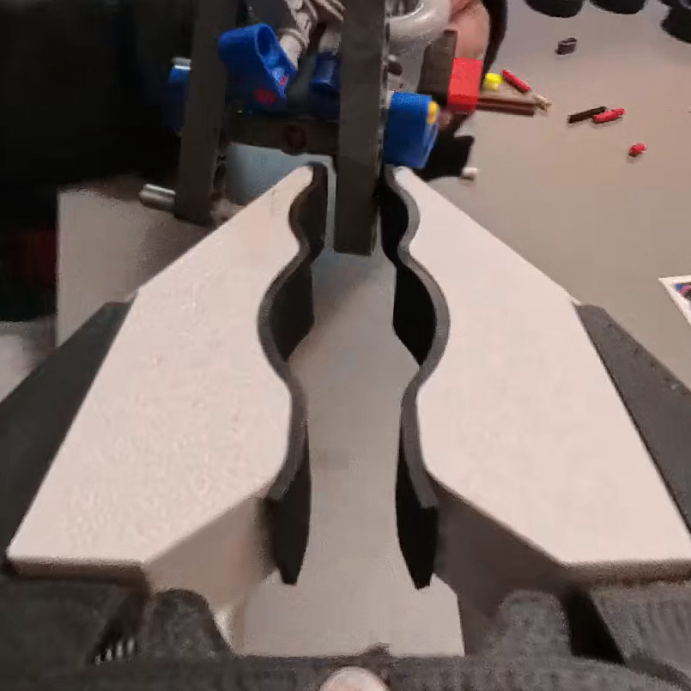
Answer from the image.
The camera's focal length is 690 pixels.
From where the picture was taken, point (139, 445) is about 7.7 cm away.
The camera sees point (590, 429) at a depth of 7.8 cm.
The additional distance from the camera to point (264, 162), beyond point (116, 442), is 26.9 cm.
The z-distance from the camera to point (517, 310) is 9.3 cm.
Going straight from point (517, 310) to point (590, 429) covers 2.1 cm.
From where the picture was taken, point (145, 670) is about 5.7 cm away.
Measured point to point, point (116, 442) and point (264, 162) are 29.0 cm apart.
